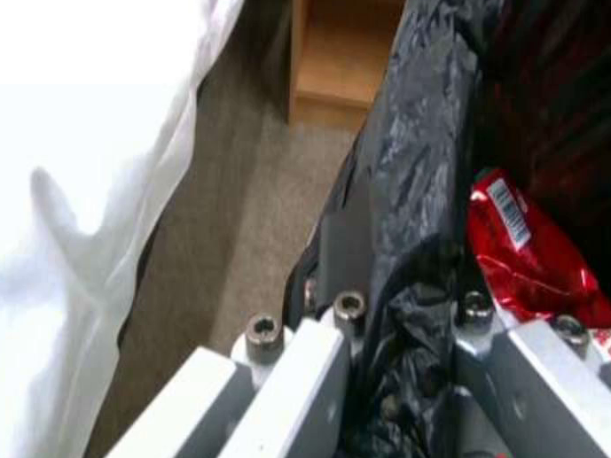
Between point (326, 139) and point (99, 140), the one that lies farther from the camera is point (326, 139).
Point (182, 334) has a depth from the camera of 64 cm.
Point (14, 153) has a depth from the camera of 17 cm.
